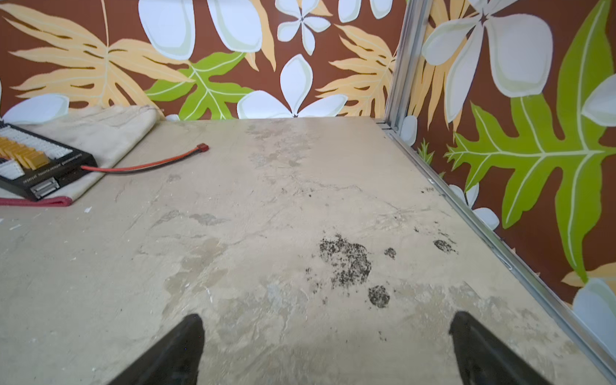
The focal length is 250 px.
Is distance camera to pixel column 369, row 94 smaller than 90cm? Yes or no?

Yes

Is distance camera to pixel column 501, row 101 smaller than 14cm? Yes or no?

No

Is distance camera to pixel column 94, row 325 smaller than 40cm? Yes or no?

Yes

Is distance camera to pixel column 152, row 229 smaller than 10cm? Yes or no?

No

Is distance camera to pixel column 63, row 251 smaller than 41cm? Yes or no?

Yes

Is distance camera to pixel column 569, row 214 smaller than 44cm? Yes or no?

Yes

